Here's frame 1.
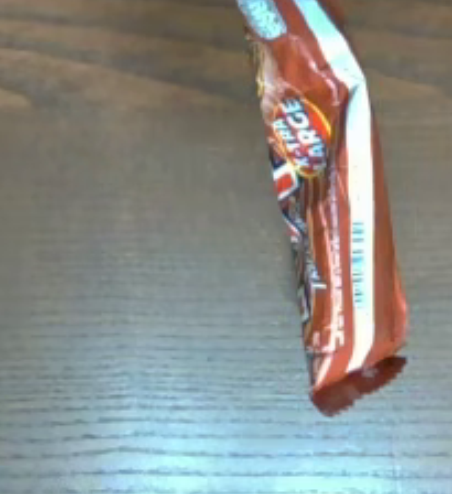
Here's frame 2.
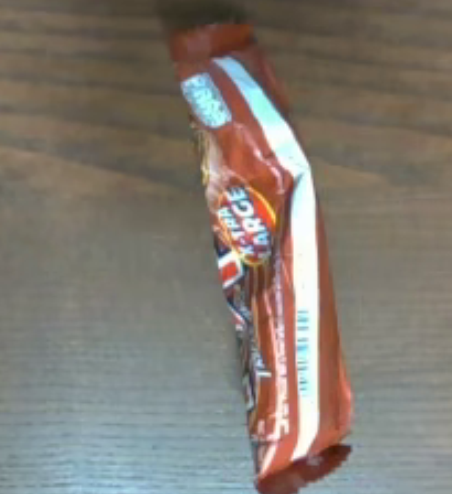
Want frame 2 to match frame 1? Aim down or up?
down
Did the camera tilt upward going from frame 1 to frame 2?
yes
